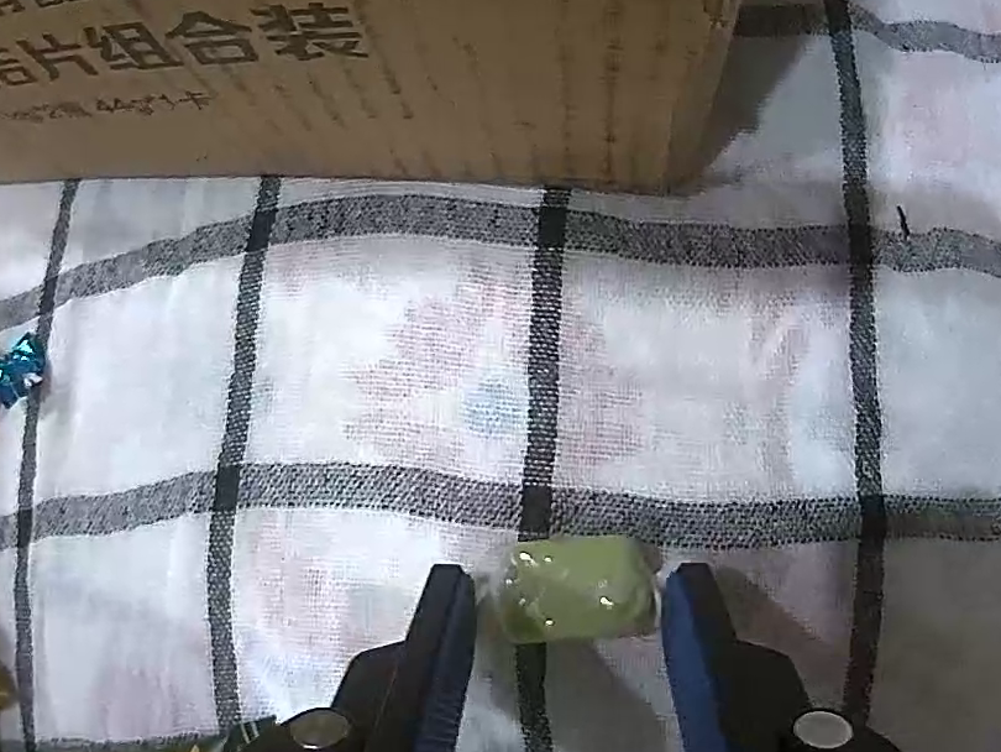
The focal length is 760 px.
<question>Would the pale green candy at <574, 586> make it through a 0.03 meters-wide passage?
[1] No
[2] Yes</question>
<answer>[2] Yes</answer>
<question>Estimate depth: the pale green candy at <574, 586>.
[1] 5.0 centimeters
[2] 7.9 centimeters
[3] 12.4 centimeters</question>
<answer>[3] 12.4 centimeters</answer>
